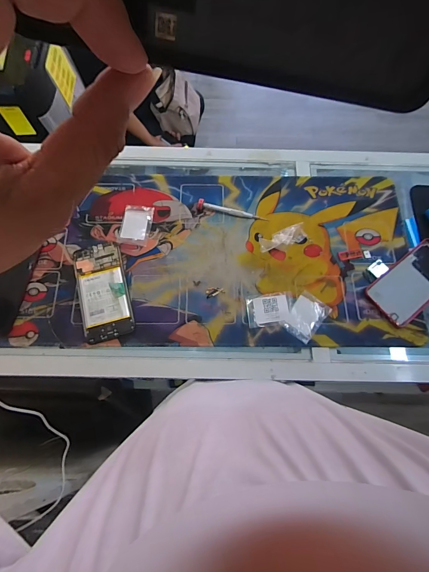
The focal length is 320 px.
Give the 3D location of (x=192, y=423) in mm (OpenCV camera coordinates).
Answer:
(-21, 130, 299)

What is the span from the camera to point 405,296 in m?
0.516

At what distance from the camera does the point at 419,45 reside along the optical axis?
0.375 ft

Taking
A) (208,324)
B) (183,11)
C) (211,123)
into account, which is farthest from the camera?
(211,123)

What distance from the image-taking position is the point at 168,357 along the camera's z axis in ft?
1.490

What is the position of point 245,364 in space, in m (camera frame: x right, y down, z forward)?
(0.044, 0.112, 0.451)

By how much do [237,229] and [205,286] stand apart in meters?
0.111

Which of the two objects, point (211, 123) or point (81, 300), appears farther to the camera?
point (211, 123)

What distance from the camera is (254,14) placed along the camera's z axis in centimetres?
10.6

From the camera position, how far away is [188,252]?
507mm

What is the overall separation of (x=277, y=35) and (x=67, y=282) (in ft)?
1.489

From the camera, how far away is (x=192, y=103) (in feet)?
4.209

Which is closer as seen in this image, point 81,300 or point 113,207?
point 81,300

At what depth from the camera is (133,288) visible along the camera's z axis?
1.576 feet

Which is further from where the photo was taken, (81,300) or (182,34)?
(81,300)

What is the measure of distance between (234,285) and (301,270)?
10.8cm

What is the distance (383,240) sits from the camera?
521mm

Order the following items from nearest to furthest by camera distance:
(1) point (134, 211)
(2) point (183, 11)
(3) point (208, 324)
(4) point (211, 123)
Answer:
1. (2) point (183, 11)
2. (3) point (208, 324)
3. (1) point (134, 211)
4. (4) point (211, 123)

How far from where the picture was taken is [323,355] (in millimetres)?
455

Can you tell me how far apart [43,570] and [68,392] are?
2.043ft

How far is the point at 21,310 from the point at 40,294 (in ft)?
0.113

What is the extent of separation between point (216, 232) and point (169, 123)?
3.102 ft

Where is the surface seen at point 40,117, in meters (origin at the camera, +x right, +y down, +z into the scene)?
(-0.423, -0.409, 0.763)
